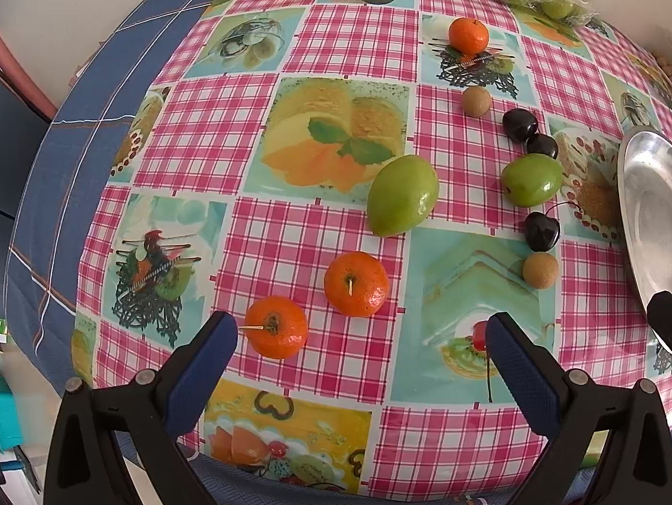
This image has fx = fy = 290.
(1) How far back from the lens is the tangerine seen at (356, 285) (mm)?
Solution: Approximately 155 millimeters.
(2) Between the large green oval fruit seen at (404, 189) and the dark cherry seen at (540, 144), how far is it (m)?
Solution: Approximately 0.127 meters.
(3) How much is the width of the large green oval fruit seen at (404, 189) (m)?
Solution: Approximately 0.048 meters.
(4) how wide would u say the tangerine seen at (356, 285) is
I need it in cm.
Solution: Approximately 3.6 centimeters.
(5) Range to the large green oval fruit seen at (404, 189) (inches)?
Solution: Approximately 6.5 inches.
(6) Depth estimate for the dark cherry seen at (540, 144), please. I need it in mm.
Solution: Approximately 193 millimeters.
